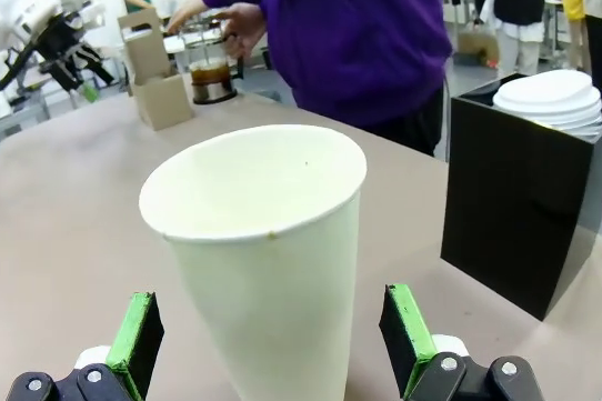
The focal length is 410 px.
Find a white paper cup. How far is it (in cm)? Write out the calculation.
Location: (253, 208)
Endpoints: (234, 384), (258, 127)
Size in pixels = sqrt((258 - 234)^2 + (384 - 127)^2) = 258 px
True size ≈ 12.3 cm
Distance = focal length * true size / size in pixels = 410 * 12.3 / 258 = 19.5 cm
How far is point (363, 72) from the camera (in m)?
0.621
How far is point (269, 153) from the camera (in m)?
0.190
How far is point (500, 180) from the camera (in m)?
0.236
